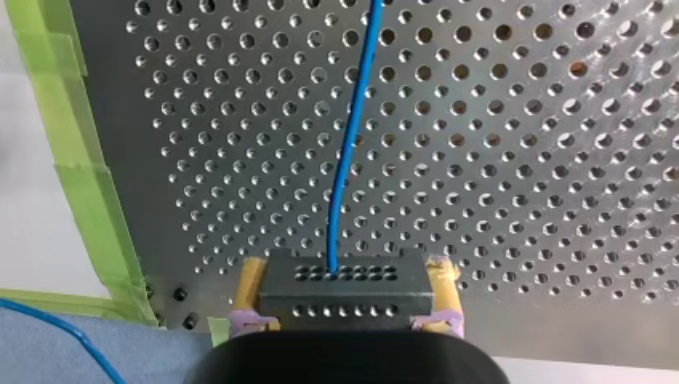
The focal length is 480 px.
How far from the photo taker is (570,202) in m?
0.292

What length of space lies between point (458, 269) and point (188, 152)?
0.199m

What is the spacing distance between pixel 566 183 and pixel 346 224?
13.9 cm

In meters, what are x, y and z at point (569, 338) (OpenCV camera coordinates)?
(0.164, 0.095, 0.348)

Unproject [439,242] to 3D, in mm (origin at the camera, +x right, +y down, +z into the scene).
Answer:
(66, 25, 324)

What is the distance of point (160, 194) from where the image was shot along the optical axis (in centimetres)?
34.1

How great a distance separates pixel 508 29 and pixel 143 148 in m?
0.236

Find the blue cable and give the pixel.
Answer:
[348,144]

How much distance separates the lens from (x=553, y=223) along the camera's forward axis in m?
0.301

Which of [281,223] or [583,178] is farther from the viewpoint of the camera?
[281,223]

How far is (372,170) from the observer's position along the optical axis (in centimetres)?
30.3

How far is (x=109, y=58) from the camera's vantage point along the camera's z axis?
294mm

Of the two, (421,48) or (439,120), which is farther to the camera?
(439,120)

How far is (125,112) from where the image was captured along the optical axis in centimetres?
31.2

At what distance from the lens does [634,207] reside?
28.7 centimetres

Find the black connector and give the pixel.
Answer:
(345, 298)

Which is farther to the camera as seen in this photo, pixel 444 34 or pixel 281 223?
pixel 281 223

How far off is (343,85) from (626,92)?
15.1 centimetres

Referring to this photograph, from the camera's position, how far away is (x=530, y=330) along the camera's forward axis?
0.350 m
